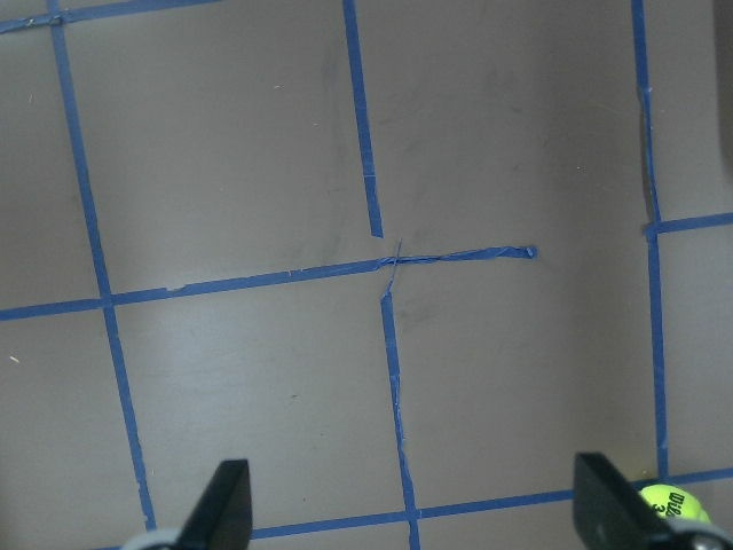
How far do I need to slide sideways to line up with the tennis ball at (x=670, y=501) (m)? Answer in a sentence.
With respect to the gripper tips, the lateral displacement of the tennis ball at (x=670, y=501) is 0.242 m to the right.
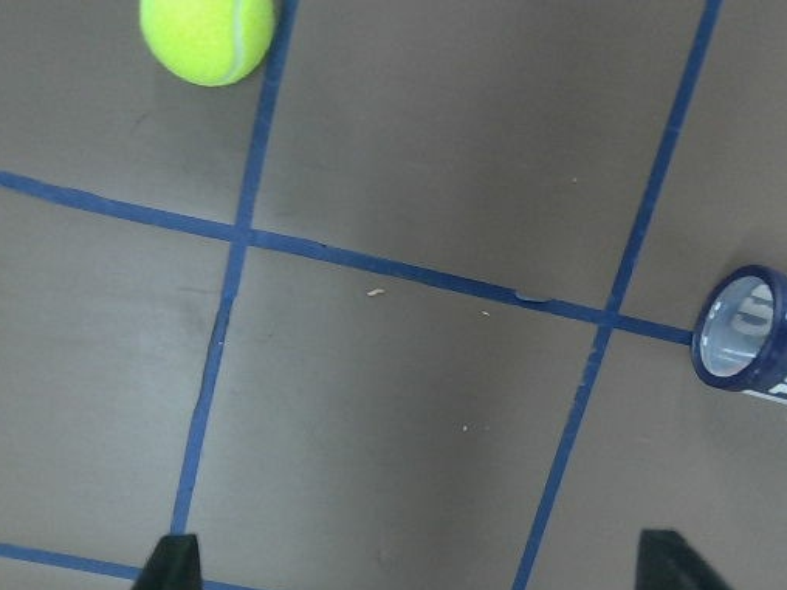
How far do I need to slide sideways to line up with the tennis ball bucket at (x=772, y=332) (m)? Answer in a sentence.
With respect to the gripper tips, the lateral displacement of the tennis ball bucket at (x=772, y=332) is 0.208 m to the right.
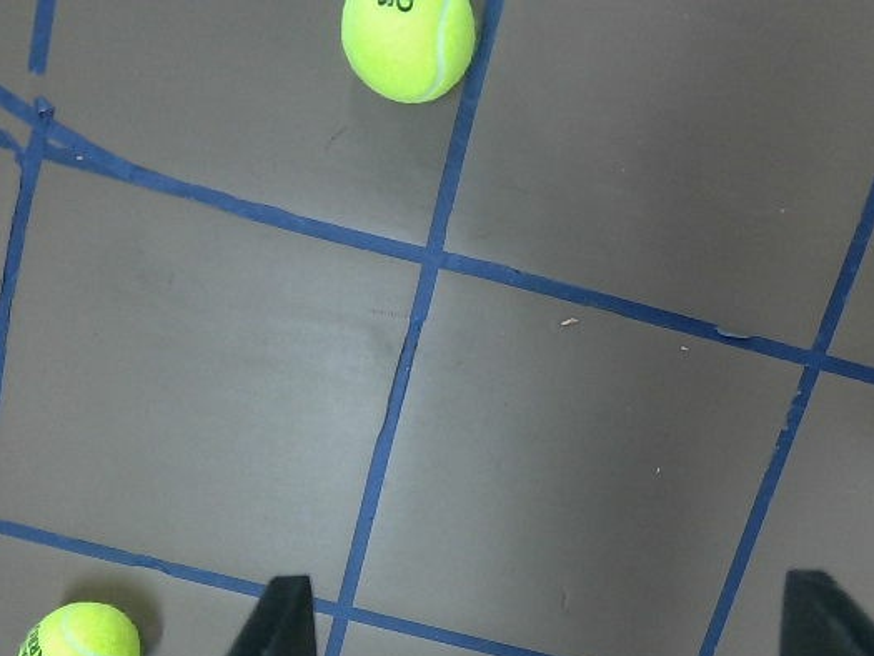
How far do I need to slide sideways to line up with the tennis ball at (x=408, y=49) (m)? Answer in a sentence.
With respect to the gripper tips, the lateral displacement of the tennis ball at (x=408, y=49) is 0.057 m to the left.
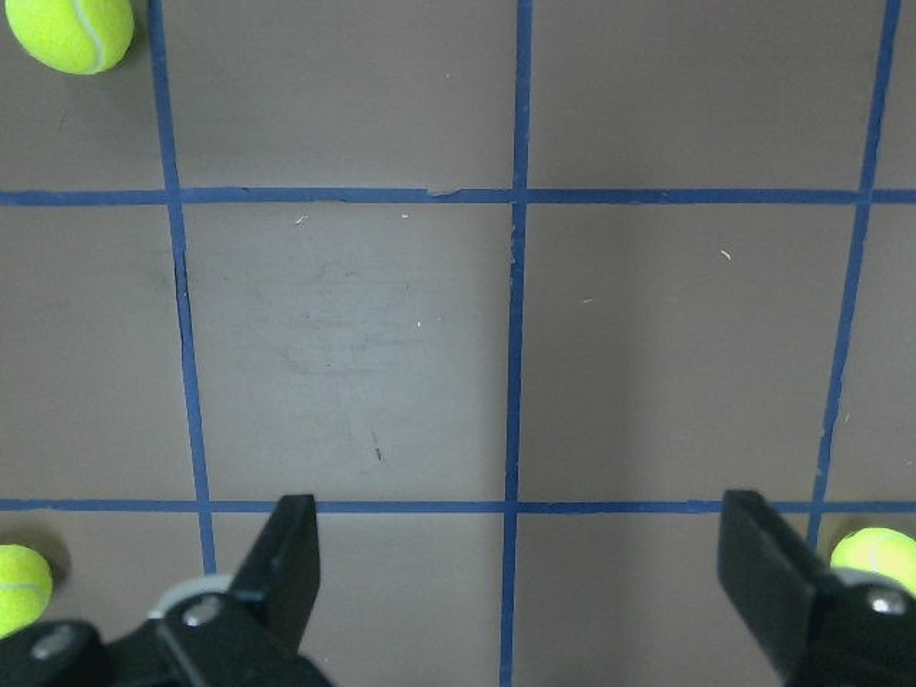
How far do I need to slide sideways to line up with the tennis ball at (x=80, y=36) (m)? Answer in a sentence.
With respect to the gripper tips, the lateral displacement of the tennis ball at (x=80, y=36) is 0.244 m to the left.
